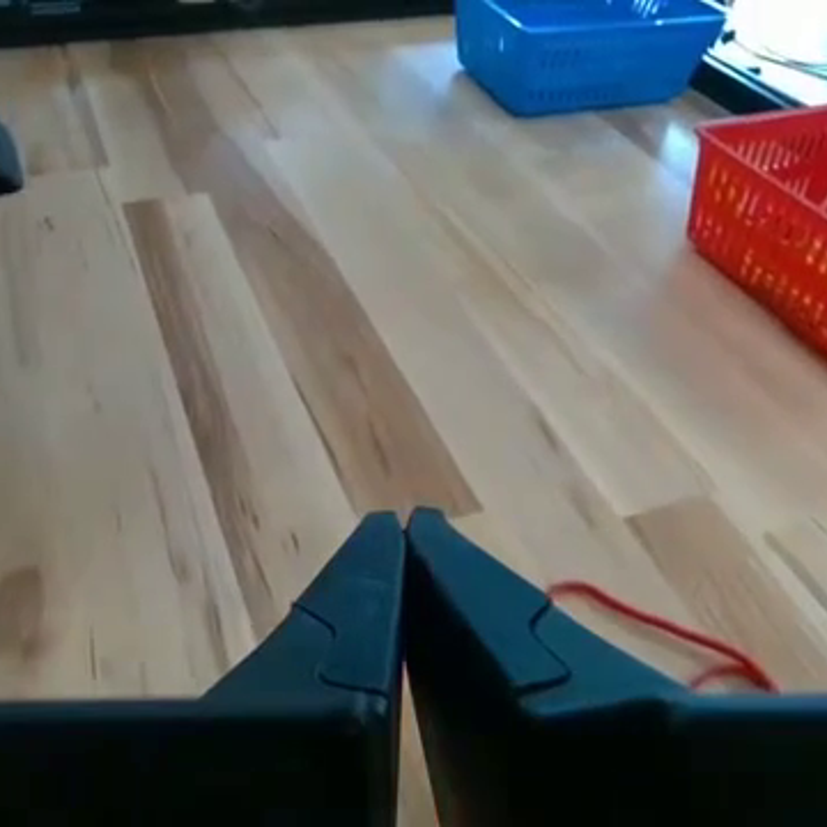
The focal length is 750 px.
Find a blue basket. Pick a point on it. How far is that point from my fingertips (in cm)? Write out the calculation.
Where the fingertips would meet: at (412, 541), depth ≈ 10.9 cm
Blue basket: at (561, 56), depth ≈ 44.6 cm
Forward = object depth − fingertip depth = 44.6 − 10.9 = 33.7 cm
Right of the fingertips ≈ 12.3 cm
Down from the fingertips ≈ -23.3 cm
Straight-line distance = √(forward² + right² + down²) = √(33.7² + 12.3² + (-23.3)²) = 42.8 cm
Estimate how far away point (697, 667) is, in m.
0.222
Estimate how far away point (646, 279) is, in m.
0.362
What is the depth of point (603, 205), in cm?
40.6
